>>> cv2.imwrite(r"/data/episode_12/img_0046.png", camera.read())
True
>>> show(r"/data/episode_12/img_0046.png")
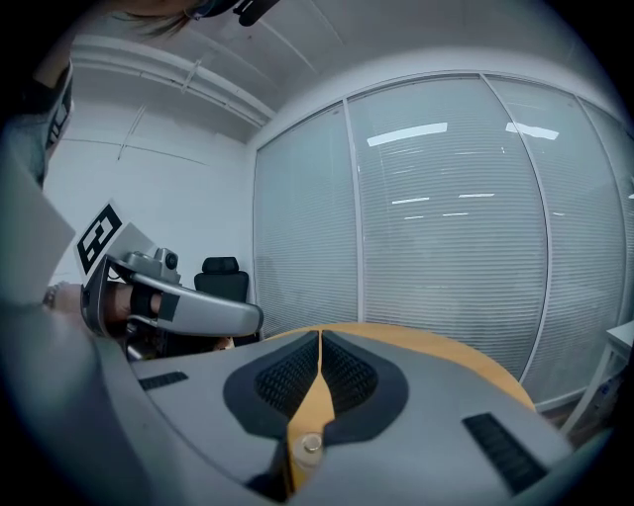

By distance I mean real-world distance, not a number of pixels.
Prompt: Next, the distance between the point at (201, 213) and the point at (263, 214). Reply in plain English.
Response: I get 0.654m.

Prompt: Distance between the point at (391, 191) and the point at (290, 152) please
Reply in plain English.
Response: It comes to 0.924m.

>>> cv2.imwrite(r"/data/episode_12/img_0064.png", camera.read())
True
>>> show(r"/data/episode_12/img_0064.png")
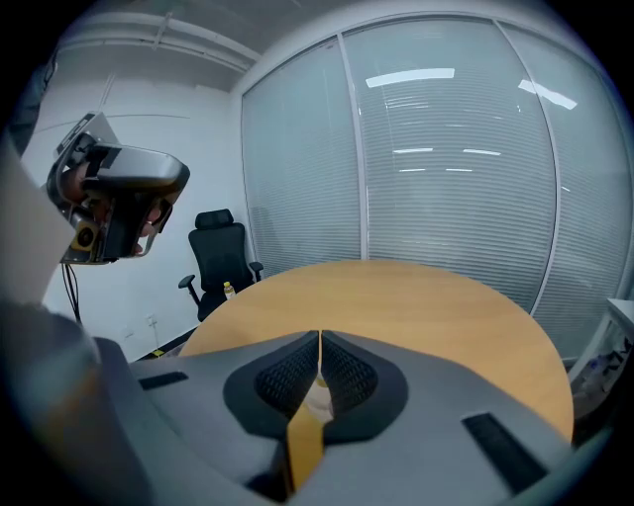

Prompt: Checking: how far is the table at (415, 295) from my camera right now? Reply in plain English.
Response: Somewhere near 0.423m.

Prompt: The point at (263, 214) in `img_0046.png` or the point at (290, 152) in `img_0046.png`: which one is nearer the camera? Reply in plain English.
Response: Looks like the point at (290, 152) in `img_0046.png`.

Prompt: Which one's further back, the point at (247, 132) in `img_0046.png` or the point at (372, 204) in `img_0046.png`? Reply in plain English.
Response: The point at (247, 132) in `img_0046.png` is farther.

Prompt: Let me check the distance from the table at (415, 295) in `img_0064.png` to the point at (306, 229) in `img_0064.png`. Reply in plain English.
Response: Around 0.788m, point to point.

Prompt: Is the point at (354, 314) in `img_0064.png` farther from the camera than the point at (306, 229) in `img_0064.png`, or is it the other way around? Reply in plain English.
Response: Looks like the point at (306, 229) in `img_0064.png`.

